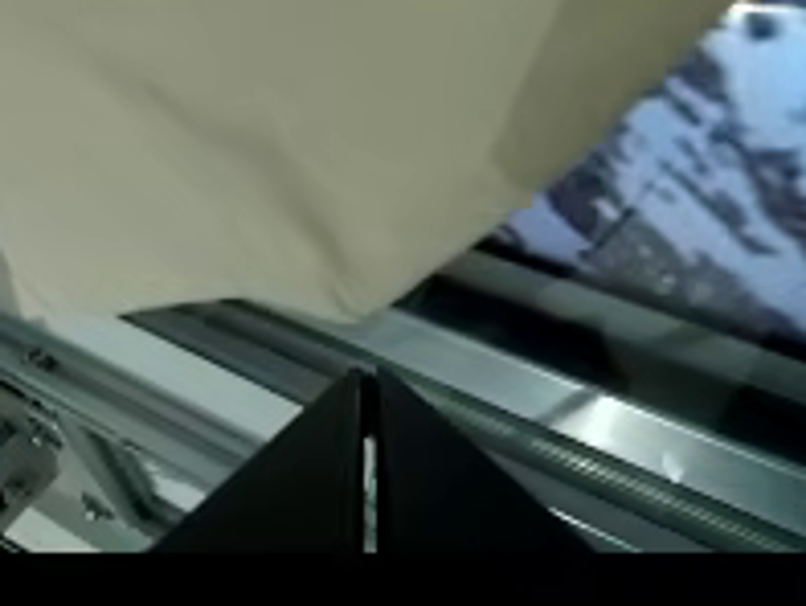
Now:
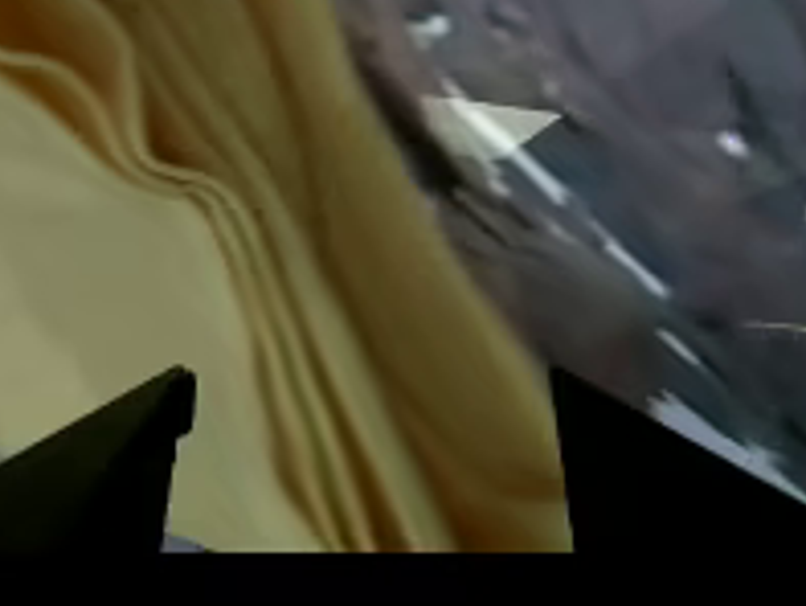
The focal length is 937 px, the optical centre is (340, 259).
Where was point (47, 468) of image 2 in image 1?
on the gripper
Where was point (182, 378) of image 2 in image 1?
on the gripper
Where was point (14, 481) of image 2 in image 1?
on the gripper
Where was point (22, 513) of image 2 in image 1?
on the gripper
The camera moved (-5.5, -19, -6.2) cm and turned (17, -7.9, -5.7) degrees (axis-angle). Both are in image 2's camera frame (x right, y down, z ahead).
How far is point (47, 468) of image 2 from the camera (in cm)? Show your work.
Same point in image 1: it moves with the camera, so can't triangulate
Estimated depth ≈ 12.2 cm
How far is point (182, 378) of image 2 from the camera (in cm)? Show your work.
Same point in image 1: it moves with the camera, so can't triangulate
Estimated depth ≈ 15.9 cm
